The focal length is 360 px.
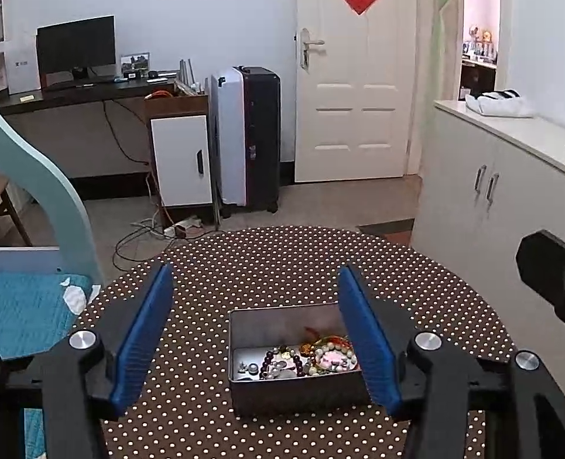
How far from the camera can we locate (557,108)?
1134mm

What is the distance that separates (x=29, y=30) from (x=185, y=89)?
120.0cm

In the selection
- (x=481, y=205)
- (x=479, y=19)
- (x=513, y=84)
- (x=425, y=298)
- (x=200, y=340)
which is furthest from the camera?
(x=479, y=19)

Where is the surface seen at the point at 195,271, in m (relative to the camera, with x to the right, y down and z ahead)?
(-0.128, 0.065, 0.526)

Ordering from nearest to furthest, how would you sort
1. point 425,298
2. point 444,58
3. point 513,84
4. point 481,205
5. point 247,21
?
point 425,298 < point 481,205 < point 513,84 < point 247,21 < point 444,58

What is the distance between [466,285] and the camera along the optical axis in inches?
19.30

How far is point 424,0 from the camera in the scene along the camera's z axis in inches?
75.84

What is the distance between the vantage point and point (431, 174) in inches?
55.74

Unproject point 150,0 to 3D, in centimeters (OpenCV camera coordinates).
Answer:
(-76.9, -133.8, 170.7)

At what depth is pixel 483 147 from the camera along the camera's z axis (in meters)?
1.079

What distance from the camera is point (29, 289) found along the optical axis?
0.793 meters

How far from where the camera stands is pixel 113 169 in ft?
7.299

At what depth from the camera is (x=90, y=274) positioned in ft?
2.895

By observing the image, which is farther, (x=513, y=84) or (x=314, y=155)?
(x=314, y=155)

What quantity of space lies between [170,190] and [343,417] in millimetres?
1591

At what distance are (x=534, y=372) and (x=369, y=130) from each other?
243.7 cm

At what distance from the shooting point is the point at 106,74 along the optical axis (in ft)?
5.996

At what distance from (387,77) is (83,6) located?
6.588 feet

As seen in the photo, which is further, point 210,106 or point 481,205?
point 210,106

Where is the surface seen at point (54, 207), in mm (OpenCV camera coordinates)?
(-561, -39, 761)

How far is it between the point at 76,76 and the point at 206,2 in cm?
91.7

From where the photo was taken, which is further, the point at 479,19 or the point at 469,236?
the point at 479,19

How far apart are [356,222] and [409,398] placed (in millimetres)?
2028
